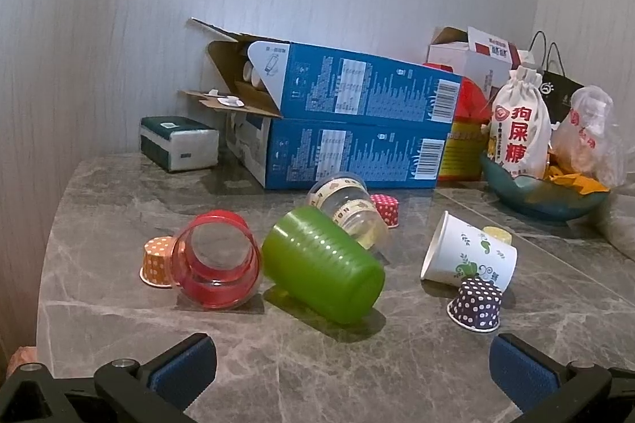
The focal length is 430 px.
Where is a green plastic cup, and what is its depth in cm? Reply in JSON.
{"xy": [312, 258], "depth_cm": 31.9}
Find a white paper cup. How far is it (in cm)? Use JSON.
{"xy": [460, 251], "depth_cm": 38.5}
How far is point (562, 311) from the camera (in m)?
0.40
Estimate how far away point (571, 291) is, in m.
0.45
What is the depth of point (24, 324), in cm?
68.1
